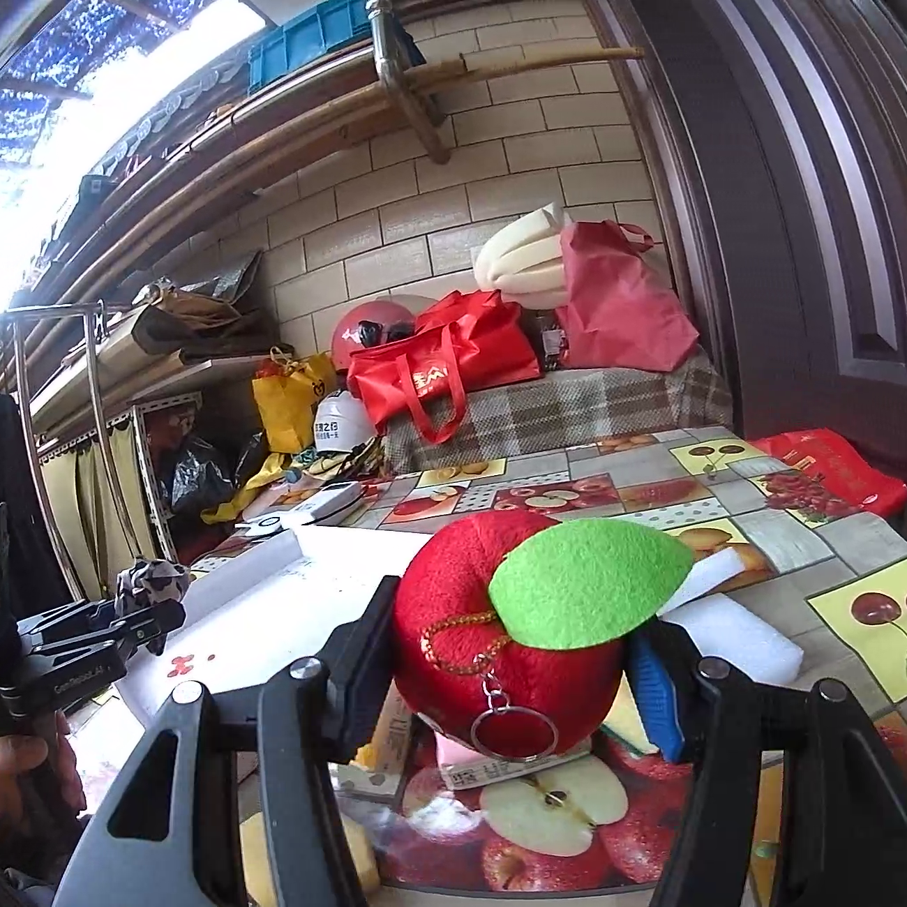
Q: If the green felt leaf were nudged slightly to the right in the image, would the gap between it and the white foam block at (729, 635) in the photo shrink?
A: yes
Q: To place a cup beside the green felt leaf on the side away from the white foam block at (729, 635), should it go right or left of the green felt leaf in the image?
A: left
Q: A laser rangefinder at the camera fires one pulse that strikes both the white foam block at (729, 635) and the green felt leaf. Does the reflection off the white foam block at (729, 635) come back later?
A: yes
